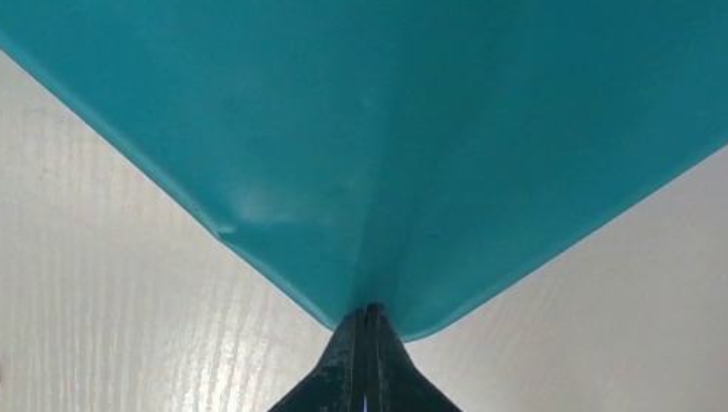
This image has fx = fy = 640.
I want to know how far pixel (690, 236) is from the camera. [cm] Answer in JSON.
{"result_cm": 21.0}
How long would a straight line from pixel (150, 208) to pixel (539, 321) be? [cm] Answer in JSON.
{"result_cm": 14.2}
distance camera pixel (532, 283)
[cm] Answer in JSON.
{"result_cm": 22.1}
